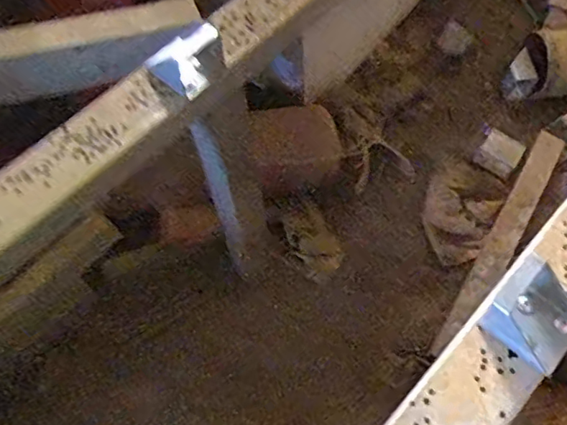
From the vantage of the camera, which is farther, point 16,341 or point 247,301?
point 247,301

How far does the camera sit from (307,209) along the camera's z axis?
856 mm

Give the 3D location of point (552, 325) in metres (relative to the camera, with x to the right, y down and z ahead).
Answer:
(0.158, 0.066, 0.332)

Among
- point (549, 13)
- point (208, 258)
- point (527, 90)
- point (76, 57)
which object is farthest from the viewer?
point (549, 13)

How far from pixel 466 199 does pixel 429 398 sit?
1.872 feet

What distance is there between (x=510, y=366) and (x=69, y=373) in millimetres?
603

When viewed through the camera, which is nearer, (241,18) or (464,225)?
(241,18)

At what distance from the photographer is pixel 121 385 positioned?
0.771 m

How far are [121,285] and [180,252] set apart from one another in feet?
0.293

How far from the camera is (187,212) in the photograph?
799 millimetres

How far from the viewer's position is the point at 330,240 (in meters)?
0.852

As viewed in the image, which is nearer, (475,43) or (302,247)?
(302,247)

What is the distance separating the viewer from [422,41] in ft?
3.396

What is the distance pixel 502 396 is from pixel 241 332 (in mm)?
539

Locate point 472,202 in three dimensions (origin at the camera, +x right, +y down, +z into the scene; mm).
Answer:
(280, -14, 844)

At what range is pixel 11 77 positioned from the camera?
1.504 feet

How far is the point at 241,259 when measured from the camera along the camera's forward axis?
828 mm

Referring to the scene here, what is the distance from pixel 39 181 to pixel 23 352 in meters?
0.419

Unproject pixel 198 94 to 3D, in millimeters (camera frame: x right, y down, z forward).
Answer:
(-62, -87, 430)

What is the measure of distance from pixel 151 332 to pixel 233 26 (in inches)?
18.77

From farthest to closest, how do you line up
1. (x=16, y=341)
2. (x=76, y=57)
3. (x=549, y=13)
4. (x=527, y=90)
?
(x=549, y=13) > (x=527, y=90) > (x=16, y=341) > (x=76, y=57)

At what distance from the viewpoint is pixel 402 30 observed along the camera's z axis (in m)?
1.032

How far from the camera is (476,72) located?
3.354 ft
